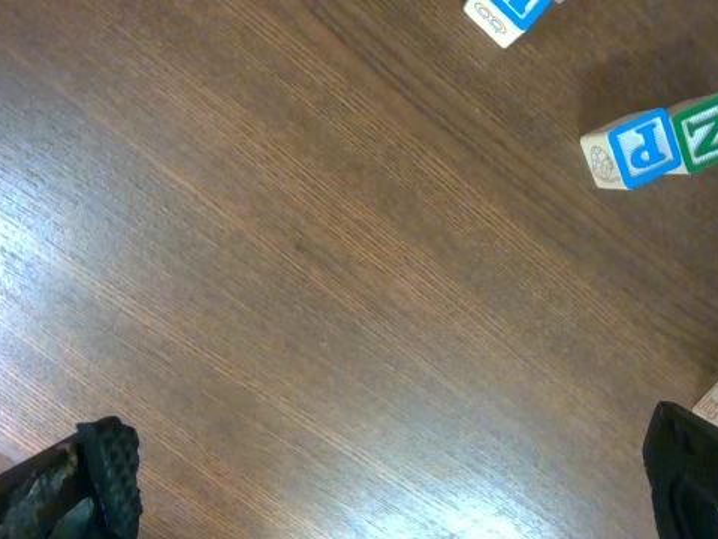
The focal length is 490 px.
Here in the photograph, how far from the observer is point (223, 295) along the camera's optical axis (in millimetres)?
271

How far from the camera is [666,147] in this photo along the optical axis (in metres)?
0.224

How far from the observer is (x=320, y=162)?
25.7cm

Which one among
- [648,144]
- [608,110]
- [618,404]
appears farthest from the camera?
[618,404]

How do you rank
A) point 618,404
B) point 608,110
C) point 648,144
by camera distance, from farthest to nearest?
point 618,404
point 608,110
point 648,144

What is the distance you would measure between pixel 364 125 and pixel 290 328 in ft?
0.386

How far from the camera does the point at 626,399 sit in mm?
281

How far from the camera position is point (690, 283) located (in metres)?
0.268

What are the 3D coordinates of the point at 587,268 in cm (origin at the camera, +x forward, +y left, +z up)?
(26.7, -12.8, 0.0)

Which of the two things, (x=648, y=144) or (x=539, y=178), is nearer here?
(x=648, y=144)

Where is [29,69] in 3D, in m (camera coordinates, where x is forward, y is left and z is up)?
(0.250, 0.167, 0.101)

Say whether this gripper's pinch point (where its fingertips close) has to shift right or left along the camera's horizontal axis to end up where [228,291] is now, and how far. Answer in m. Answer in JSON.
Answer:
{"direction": "left", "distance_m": 0.074}

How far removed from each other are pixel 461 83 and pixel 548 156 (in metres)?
0.061

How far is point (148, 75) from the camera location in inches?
9.85

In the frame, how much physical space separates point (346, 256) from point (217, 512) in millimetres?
176

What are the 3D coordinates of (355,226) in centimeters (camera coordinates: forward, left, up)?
(26.3, 0.2, 2.3)

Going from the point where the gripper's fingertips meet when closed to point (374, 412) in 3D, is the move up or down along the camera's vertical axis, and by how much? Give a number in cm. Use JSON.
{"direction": "down", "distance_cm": 5.0}

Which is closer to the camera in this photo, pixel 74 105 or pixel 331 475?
pixel 74 105

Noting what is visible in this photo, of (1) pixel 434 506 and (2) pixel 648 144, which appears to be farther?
(1) pixel 434 506

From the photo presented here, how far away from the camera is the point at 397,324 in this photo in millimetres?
273

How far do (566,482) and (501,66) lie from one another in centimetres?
24.5

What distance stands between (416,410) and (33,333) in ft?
0.724

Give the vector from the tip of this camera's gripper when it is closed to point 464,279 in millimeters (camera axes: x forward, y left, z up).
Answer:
(173, -56, 28)

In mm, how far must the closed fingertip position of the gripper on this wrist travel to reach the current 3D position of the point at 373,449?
206

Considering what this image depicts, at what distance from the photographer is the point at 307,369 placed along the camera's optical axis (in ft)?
0.913

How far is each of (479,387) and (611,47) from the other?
0.197 m

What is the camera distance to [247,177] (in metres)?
0.259
